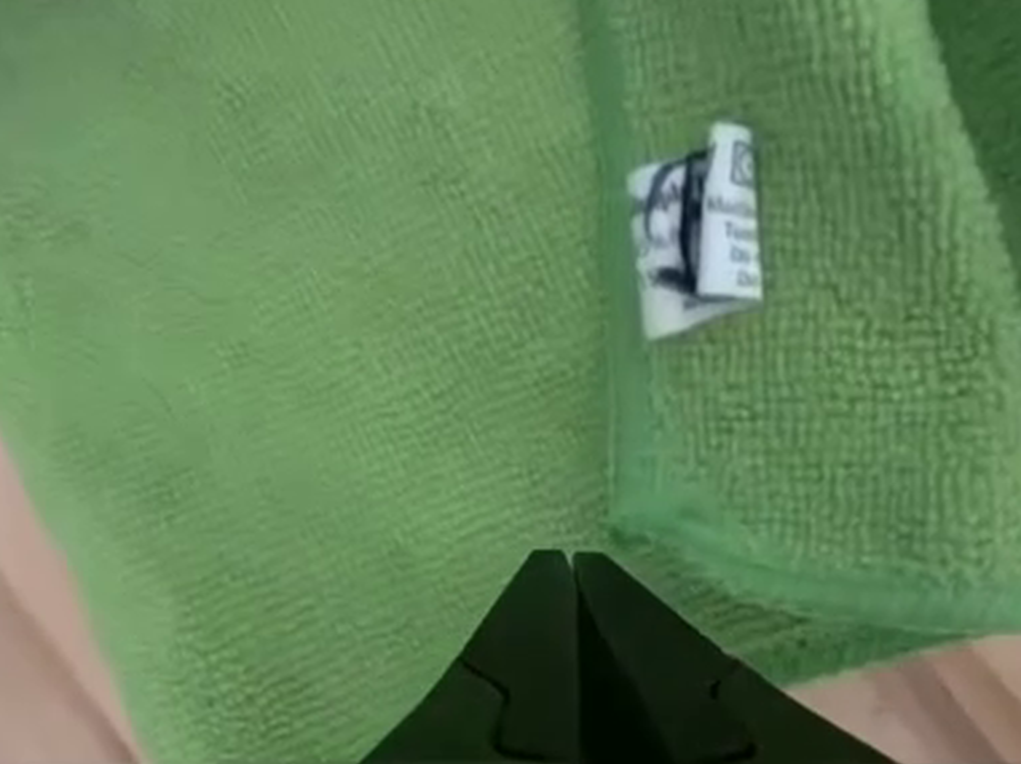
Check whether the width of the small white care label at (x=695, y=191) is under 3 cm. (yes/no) Yes
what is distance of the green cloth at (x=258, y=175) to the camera It's roughly 13.8 cm from the lens.
